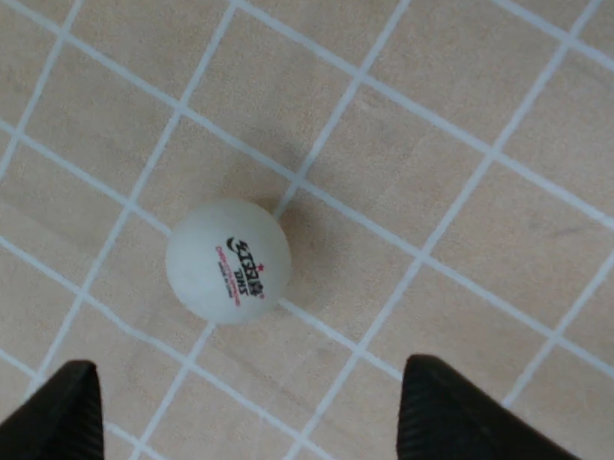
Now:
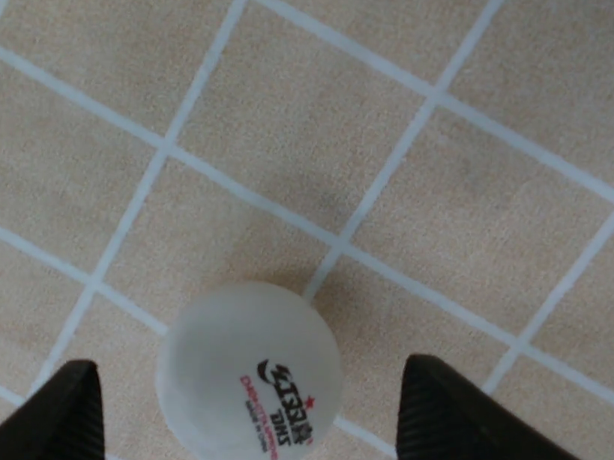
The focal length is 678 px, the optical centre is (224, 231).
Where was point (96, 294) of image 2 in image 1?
[131, 212]
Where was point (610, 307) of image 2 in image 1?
[485, 228]
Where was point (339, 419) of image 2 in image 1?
[296, 308]
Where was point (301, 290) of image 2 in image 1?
[271, 211]
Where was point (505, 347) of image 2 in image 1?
[412, 257]
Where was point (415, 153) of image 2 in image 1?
[348, 115]
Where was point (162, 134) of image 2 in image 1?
[178, 99]
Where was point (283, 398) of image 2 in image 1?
[243, 261]
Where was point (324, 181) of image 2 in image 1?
[286, 134]
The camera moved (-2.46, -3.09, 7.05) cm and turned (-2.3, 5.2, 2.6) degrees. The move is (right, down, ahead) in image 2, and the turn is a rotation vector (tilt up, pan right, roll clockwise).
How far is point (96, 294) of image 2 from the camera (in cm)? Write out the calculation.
Match in image 1: (131, 212)
Lens distortion: small
Without the rotation = (131, 212) rotated by (2.3, -5.2, -2.6) degrees = (66, 190)
Parallax in y = 190 - 294 = -104 px
Pixels from centre = 190 - 231 = -41 px
Depth = (focal length * move down - pixels from centre * move ahead) / parallax = (678 * (-3.09) - (-41) * 7.05) / (-104) = (-2095.02 - (-289.05)) / (-104) = -1805.97 / (-104) = 17.4 cm
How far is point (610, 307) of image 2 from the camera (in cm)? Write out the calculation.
Match in image 1: (485, 228)
Lens distortion: small
Without the rotation = (485, 228) rotated by (2.3, -5.2, -2.6) degrees = (416, 191)
Parallax in x = 416 - 610 = -194 px
Pixels from centre = 416 - 224 = 192 px
Depth = (focal length * move right - pixels from centre * move ahead) / parallax = (678 * (-2.46) - 192 * 7.05) / (-194) = (-1667.88 - 1353.6) / (-194) = -3021.48 / (-194) = 15.6 cm
